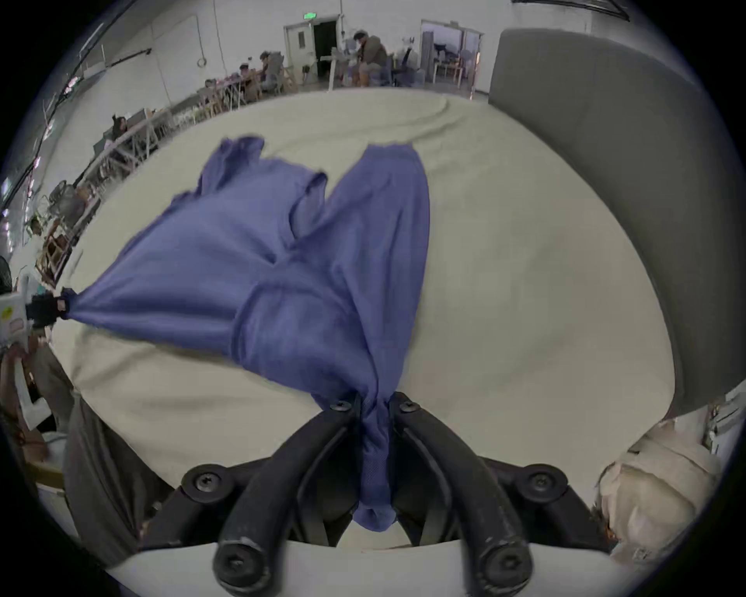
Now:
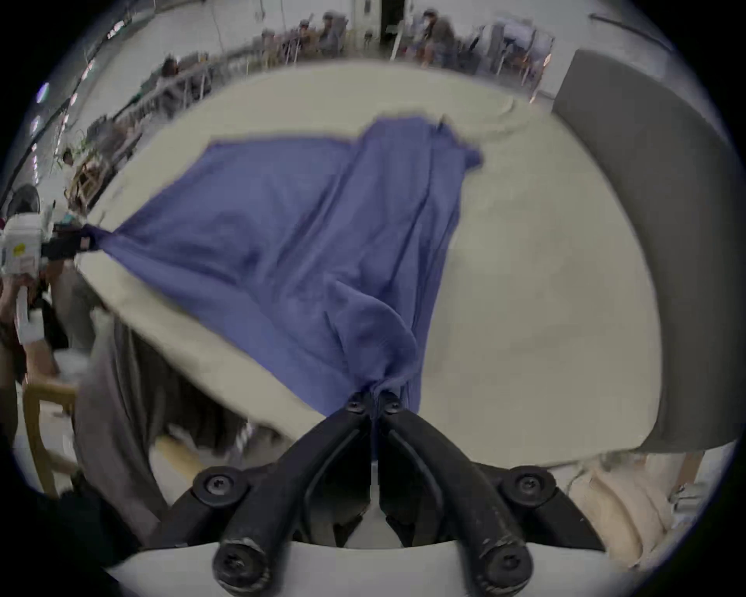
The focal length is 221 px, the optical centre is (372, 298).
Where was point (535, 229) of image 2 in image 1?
[491, 225]
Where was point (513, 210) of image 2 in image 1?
[459, 210]
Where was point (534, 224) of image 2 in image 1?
[488, 219]
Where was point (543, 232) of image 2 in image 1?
[501, 225]
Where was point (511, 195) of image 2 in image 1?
[455, 194]
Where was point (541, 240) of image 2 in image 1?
[500, 235]
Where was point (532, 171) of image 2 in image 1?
[475, 163]
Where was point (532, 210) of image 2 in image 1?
[483, 204]
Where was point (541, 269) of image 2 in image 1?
[508, 271]
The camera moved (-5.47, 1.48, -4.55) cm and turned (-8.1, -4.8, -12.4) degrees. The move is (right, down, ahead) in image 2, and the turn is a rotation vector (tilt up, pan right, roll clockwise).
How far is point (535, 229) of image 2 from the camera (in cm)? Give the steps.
Match in image 1: (491, 225)
Lens distortion: too large to triangulate
Estimated depth ~ 25.4 cm
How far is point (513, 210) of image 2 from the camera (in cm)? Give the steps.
Match in image 1: (459, 210)
Lens distortion: too large to triangulate
Estimated depth ~ 26.7 cm
